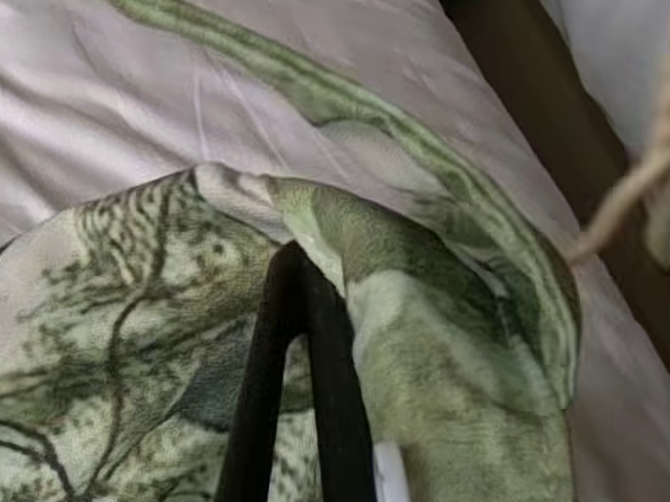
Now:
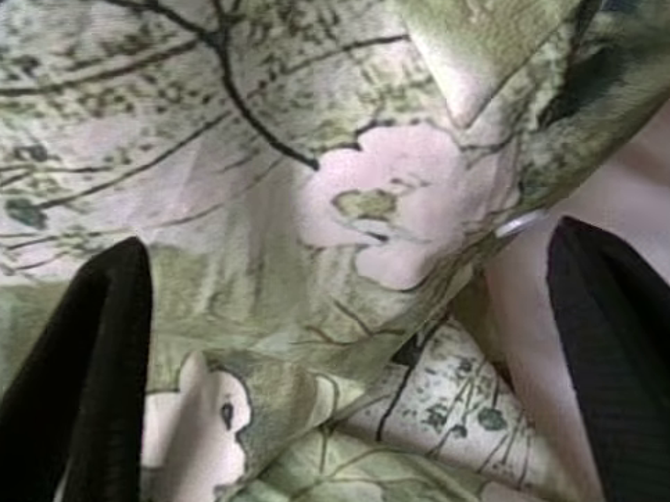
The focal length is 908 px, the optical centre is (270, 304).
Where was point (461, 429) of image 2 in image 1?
out of view
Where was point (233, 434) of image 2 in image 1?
out of view
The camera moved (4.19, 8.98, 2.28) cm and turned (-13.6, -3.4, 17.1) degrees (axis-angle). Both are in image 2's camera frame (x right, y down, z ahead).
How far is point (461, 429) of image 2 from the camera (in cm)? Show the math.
In image 1: out of view, so can't triangulate
Estimated depth ≈ 28.6 cm
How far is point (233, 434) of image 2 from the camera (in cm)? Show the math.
In image 1: out of view, so can't triangulate
Estimated depth ≈ 26.0 cm
